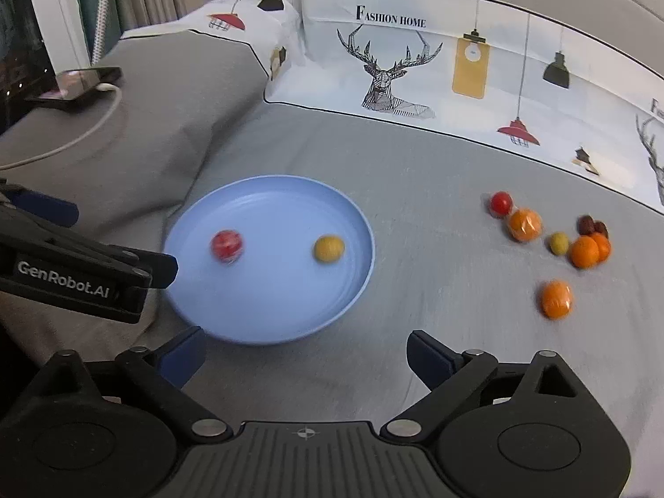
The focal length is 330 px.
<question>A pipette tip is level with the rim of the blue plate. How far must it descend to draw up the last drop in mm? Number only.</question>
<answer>20</answer>
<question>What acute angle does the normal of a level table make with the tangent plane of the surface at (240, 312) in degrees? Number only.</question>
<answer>83</answer>
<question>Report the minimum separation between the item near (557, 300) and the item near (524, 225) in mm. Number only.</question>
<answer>61</answer>
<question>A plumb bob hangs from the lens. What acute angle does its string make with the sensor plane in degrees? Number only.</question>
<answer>51</answer>
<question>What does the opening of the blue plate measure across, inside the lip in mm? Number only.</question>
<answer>190</answer>
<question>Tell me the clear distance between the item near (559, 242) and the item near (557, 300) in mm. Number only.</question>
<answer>58</answer>
